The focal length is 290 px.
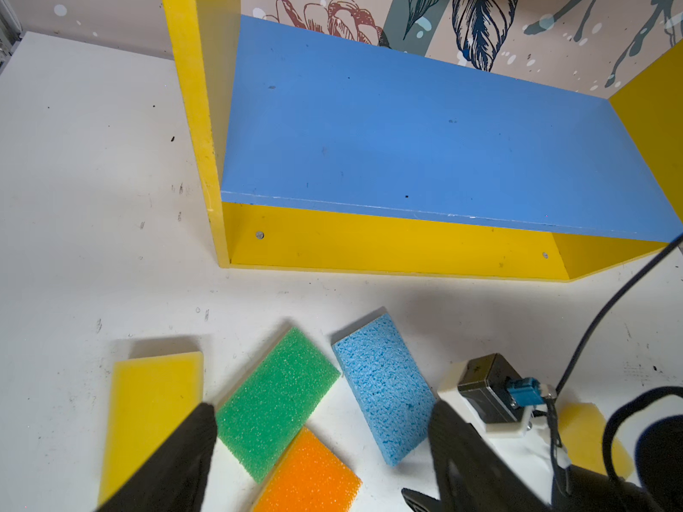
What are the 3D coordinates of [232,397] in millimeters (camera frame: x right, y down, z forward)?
(-101, 121, 261)

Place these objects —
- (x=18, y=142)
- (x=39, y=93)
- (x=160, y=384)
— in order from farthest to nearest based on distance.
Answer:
(x=39, y=93), (x=18, y=142), (x=160, y=384)

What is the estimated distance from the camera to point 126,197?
1.043 ft

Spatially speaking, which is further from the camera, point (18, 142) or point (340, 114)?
point (18, 142)

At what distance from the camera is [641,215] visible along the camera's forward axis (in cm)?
33.5

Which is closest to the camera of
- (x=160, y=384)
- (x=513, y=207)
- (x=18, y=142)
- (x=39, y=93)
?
(x=160, y=384)

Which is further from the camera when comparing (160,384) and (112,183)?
(112,183)

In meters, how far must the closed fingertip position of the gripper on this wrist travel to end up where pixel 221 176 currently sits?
0.166

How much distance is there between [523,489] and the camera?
0.065m

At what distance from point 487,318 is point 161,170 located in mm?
460

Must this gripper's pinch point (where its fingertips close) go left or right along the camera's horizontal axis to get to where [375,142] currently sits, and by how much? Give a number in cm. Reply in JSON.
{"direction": "right", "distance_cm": 3.7}

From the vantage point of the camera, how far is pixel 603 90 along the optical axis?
59.1cm

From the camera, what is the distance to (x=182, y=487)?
0.239 feet

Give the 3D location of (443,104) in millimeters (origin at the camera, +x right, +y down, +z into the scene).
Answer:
(107, -151, 312)

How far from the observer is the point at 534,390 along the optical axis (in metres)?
0.214

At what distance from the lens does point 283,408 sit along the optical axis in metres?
0.271

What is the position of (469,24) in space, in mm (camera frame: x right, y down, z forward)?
(200, -342, 462)

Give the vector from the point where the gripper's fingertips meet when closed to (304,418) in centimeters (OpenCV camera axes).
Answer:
(-2.8, 9.5, 18.0)

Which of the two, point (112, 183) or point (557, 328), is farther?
point (557, 328)

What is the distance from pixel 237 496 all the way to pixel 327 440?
3.55 inches

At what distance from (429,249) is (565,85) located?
457mm

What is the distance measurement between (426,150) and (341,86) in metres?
0.101

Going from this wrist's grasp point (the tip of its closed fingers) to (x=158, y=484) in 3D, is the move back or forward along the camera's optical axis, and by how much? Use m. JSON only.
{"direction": "back", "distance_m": 0.033}

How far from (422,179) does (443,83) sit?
0.140m

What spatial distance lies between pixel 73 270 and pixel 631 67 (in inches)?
35.63

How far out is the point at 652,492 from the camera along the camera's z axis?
0.146 m

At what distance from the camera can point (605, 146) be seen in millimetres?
369
